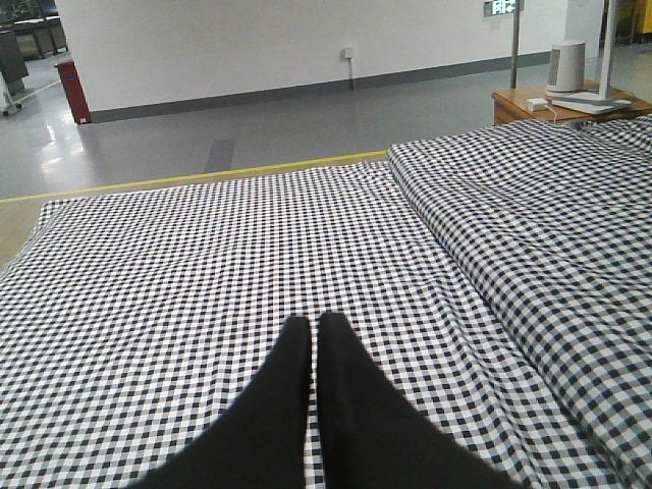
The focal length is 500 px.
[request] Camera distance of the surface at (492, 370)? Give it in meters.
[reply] 0.710 meters
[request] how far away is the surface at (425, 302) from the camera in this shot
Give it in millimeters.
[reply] 866 millimeters
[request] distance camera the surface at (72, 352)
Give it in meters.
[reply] 0.862 meters
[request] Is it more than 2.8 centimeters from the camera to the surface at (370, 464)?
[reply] yep
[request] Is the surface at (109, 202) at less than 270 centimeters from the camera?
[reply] yep
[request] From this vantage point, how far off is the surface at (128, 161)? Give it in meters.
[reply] 3.614 meters
